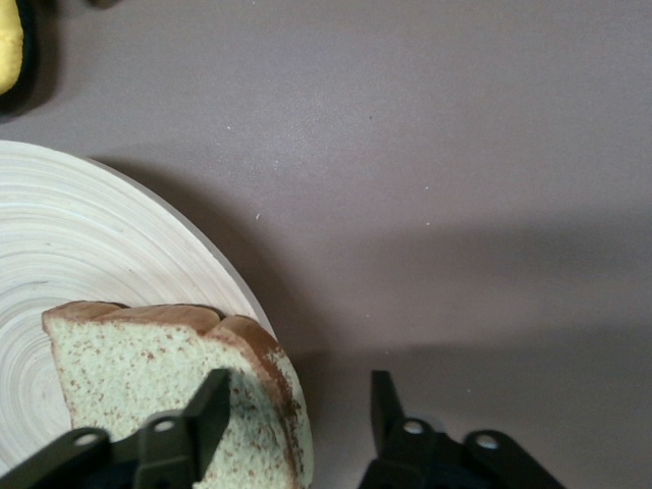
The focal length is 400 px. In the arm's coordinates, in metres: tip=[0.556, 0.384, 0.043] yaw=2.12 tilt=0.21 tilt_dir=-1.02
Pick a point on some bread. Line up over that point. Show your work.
Bread: pixel (129, 364)
Spot straight below the gripper: (302, 389)
Error right in the picture ≈ -0.076 m
Error up in the picture ≈ 0.008 m
Picture right, in the arm's axes = (cos(yaw), sin(yaw)) = (cos(2.12), sin(2.12)) = (-0.522, 0.853)
Picture up, in the arm's axes = (-sin(yaw), cos(yaw)) = (-0.853, -0.522)
Move = error right · picture right + error up · picture up = -0.076 · (-0.522, 0.853) + 0.008 · (-0.853, -0.522) = (0.033, -0.069) m
New position = tip + move = (0.556, 0.384) + (0.033, -0.069) = (0.589, 0.315) m
Length of the move = √(0.033² + (-0.069)²) = 0.076 m
Lined up to begin with (within 0.02 m)? 0.076 ≥ 0.02, so no
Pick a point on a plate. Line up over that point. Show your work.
Plate: pixel (87, 234)
Spot straight below the gripper: (302, 389)
Error right in the picture ≈ -0.107 m
Error up in the picture ≈ 0.063 m
Picture right, in the arm's axes = (cos(yaw), sin(yaw)) = (cos(2.12), sin(2.12)) = (-0.522, 0.853)
Picture up, in the arm's axes = (-sin(yaw), cos(yaw)) = (-0.853, -0.522)
Move = error right · picture right + error up · picture up = -0.107 · (-0.522, 0.853) + 0.063 · (-0.853, -0.522) = (0.002, -0.124) m
New position = tip + move = (0.556, 0.384) + (0.002, -0.124) = (0.558, 0.260) m
Length of the move = √(0.002² + (-0.124)²) = 0.124 m
Lined up to begin with (within 0.02 m)? 0.124 ≥ 0.02, so no
